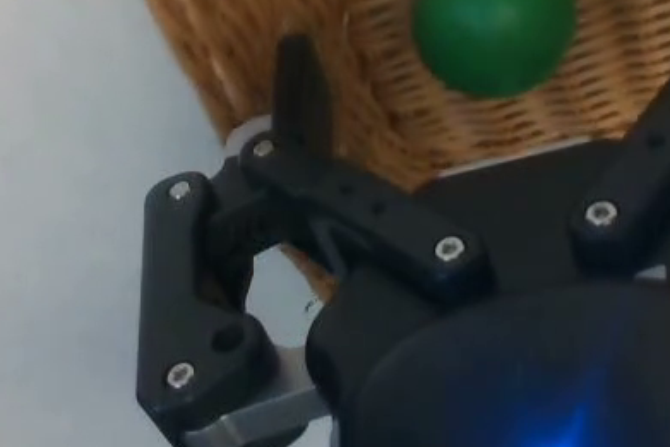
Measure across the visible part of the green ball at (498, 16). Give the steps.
Physical size ≈ 4.2 cm
Edges: (412, 16), (576, 16)
Size in pixels = 576 - 412 = 164 px
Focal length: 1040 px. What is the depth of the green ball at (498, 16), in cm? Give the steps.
Distance = focal length · physical size / size in pixels = 1040 · 4.2 / 164 = 26.6 cm
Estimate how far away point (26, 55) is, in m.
0.341
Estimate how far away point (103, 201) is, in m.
0.384
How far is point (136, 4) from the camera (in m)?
0.325
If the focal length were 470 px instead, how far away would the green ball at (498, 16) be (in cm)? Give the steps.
Distance = focal length · physical size / size in pixels = 470 · 4.2 / 164 = 12.0 cm
